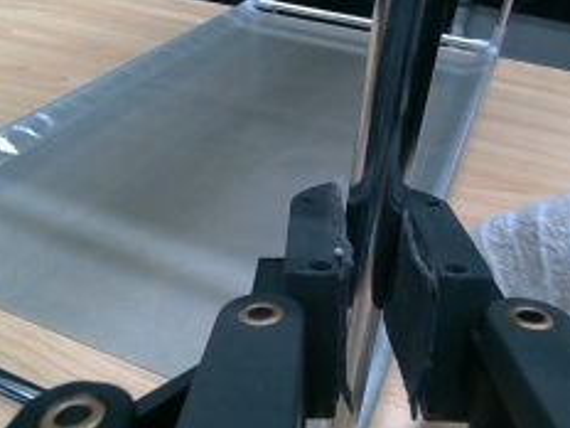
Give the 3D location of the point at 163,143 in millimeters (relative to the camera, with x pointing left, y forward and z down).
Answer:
(78, 349, -45)

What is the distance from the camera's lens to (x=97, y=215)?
0.288 m

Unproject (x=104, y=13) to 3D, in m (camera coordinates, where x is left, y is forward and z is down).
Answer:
(0.182, 0.552, -0.203)

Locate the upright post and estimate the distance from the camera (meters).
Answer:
(404,77), 0.081 meters

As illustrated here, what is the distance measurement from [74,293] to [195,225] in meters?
0.069

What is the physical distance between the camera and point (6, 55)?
1.494 ft

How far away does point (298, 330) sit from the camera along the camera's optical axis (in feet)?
0.221

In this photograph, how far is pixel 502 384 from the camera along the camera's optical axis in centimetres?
6.2

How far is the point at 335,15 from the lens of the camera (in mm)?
571

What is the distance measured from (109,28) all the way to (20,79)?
128 mm

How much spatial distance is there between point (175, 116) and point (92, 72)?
4.13 inches

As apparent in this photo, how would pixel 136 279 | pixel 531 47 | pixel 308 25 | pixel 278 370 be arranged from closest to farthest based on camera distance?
1. pixel 278 370
2. pixel 136 279
3. pixel 308 25
4. pixel 531 47

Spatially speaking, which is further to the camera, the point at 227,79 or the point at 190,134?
the point at 227,79

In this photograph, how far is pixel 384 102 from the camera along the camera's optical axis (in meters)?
0.084

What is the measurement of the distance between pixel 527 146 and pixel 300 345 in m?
0.353

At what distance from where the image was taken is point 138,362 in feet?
0.703

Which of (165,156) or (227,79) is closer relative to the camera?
(165,156)

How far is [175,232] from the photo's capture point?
27.9 centimetres
